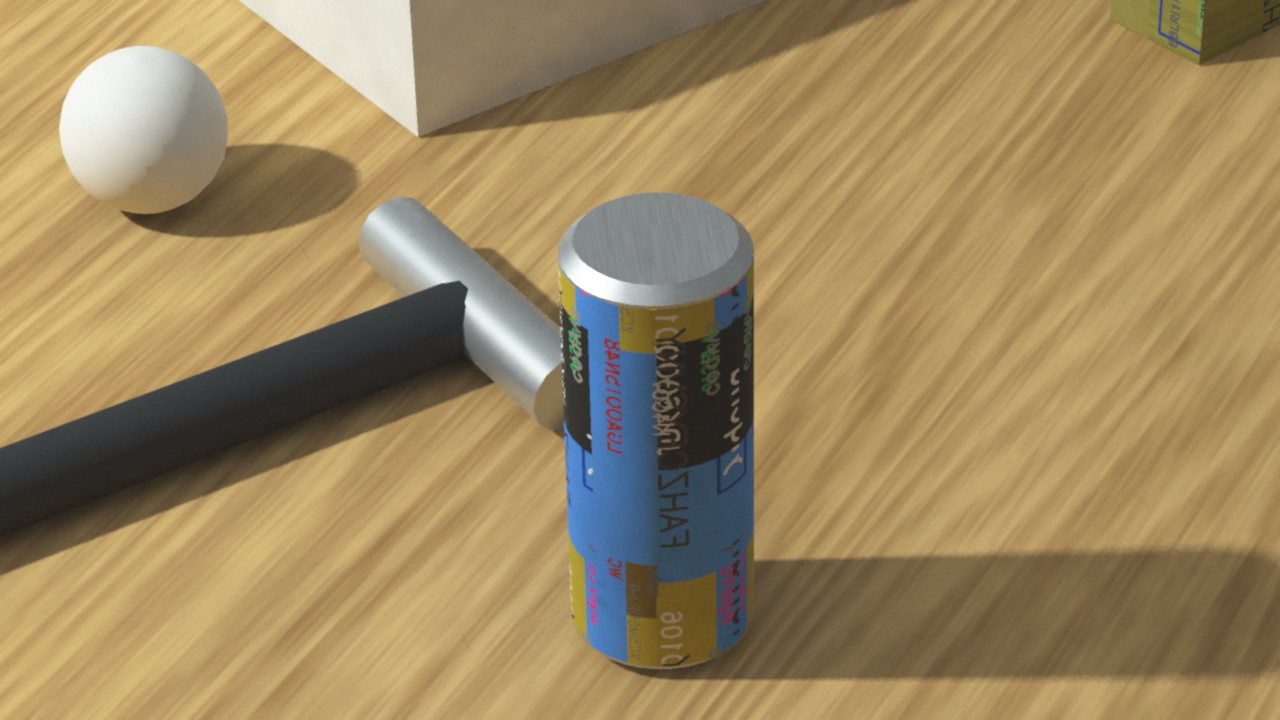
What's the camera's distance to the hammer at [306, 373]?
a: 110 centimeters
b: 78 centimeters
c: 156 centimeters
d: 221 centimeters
a: 110 centimeters
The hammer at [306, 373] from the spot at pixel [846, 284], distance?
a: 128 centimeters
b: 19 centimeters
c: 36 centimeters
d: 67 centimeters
b: 19 centimeters
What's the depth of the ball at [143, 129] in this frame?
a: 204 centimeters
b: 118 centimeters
b: 118 centimeters
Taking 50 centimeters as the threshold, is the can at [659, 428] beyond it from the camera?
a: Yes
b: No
a: Yes
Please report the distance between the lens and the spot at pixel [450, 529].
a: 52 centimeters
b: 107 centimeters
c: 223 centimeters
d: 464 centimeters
b: 107 centimeters
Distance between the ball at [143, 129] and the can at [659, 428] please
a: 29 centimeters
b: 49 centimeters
a: 29 centimeters
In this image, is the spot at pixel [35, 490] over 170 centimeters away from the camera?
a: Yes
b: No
b: No
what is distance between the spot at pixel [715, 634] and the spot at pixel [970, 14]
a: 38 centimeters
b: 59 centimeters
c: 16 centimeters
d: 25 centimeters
a: 38 centimeters
